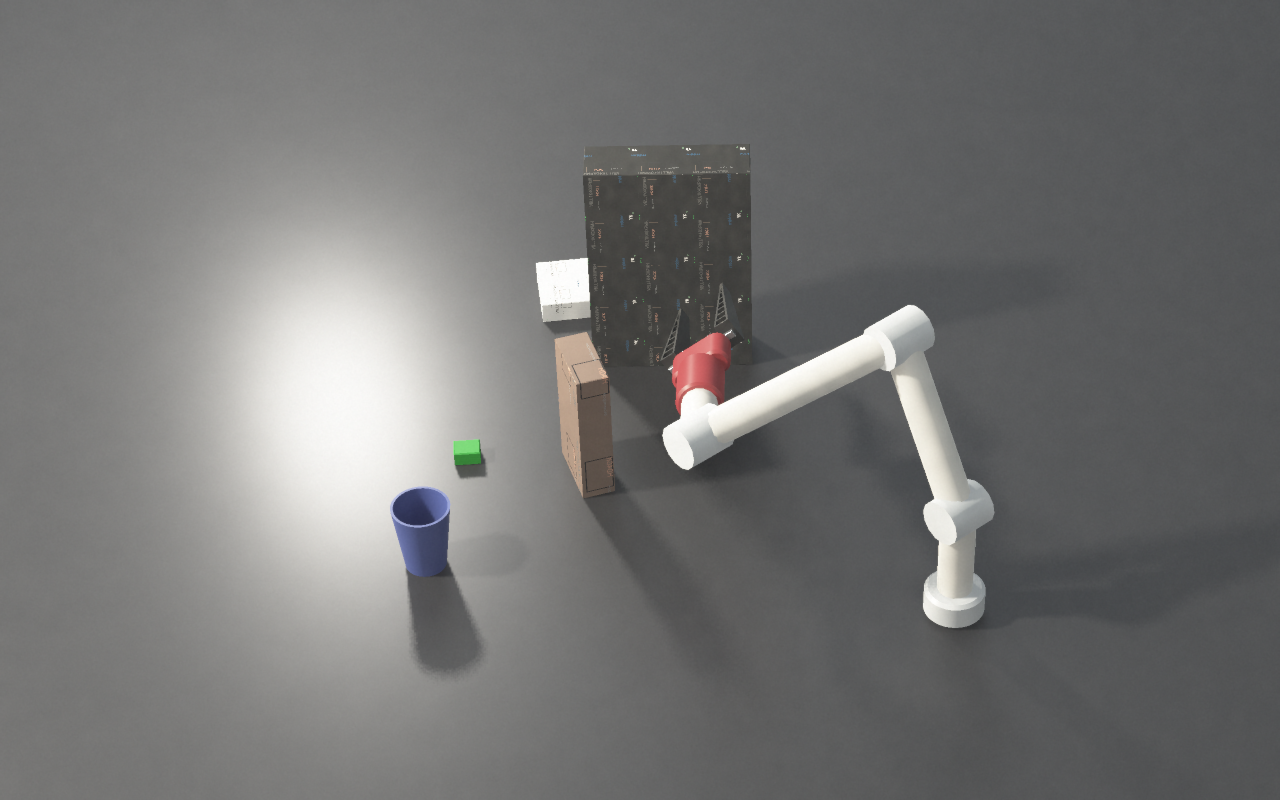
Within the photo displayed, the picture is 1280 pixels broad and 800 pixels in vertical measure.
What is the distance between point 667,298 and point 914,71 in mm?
727

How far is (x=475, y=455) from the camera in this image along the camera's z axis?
3.407 metres

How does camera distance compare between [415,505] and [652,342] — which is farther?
[652,342]

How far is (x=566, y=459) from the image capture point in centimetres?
341.1

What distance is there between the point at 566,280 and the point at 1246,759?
109.2 cm

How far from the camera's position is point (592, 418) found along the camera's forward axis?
129.53 inches

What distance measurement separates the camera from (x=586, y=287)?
362.4 cm

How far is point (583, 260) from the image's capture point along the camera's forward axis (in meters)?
3.666

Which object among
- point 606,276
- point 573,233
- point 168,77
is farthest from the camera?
point 168,77

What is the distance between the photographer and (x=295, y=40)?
4.126 m

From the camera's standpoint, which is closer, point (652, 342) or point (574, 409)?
point (574, 409)

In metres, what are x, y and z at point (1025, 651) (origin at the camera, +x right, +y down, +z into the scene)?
(0.423, 0.276, 3.152)

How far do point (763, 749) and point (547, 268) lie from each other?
845mm

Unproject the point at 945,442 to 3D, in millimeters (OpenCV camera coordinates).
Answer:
(327, 45, 3071)

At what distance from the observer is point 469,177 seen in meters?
3.858

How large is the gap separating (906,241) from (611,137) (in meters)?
0.458

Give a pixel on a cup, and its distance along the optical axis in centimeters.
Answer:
[422,529], 321.2 centimeters

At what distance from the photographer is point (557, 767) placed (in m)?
3.045
